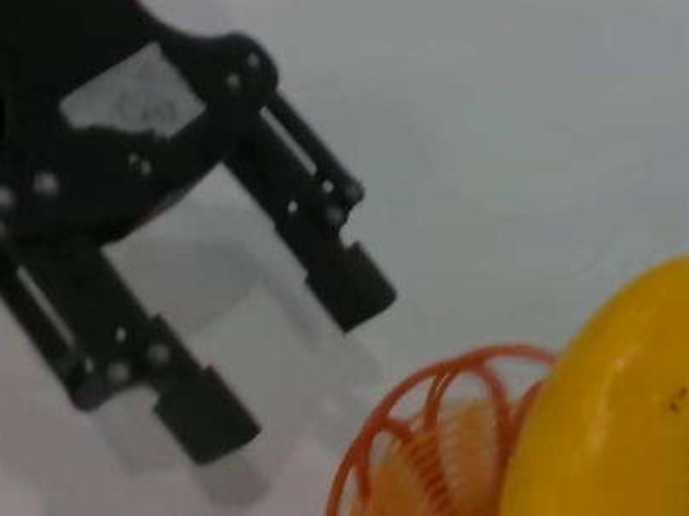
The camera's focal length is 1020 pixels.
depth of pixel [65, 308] around 20.3 cm
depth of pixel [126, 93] around 22.0 cm
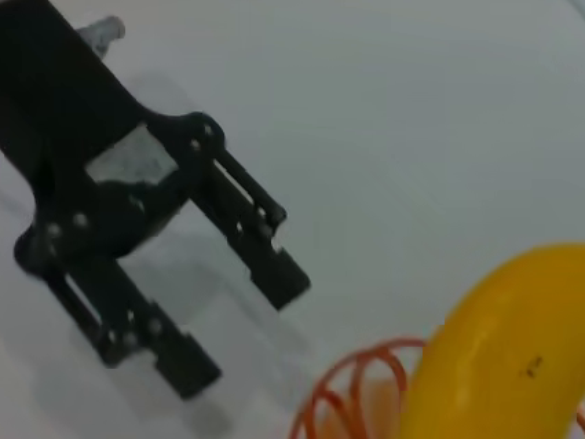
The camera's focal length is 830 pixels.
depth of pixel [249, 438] around 32.5 cm
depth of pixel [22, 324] around 34.4 cm
